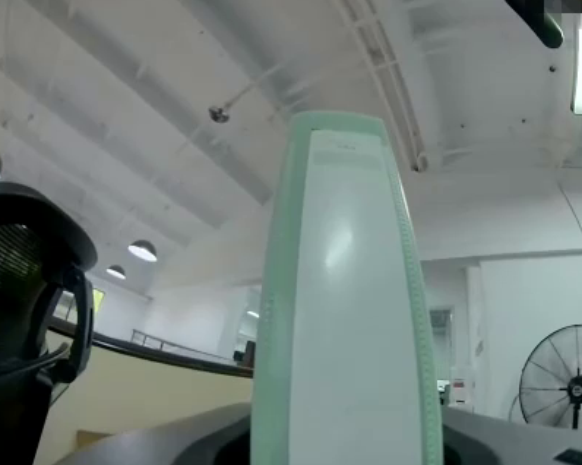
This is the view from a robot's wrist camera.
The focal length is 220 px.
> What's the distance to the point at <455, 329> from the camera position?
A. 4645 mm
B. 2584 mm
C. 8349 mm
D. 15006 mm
B. 2584 mm
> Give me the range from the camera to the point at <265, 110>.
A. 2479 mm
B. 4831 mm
A. 2479 mm
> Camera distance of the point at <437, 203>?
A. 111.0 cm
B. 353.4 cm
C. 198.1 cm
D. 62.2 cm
C. 198.1 cm
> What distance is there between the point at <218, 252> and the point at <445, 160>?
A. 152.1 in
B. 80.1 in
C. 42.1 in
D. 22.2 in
A. 152.1 in
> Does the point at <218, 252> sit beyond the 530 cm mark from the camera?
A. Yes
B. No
B. No
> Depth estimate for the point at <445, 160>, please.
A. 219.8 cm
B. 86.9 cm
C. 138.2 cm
A. 219.8 cm
